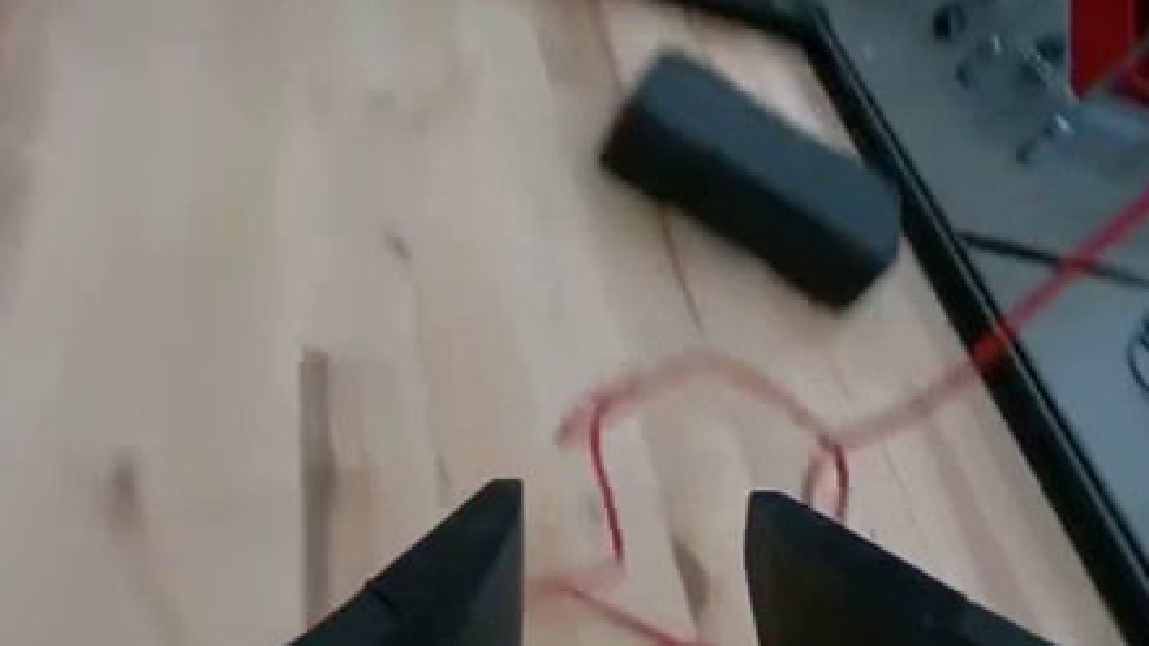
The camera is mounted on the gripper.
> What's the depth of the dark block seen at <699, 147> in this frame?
About 0.409m.
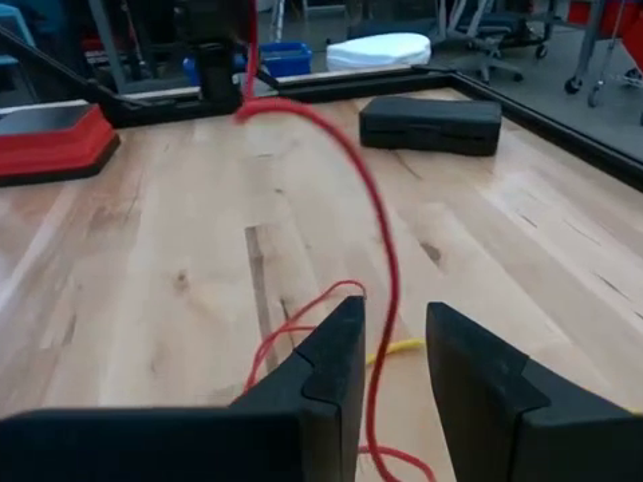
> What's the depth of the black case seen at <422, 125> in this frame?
About 0.482m.
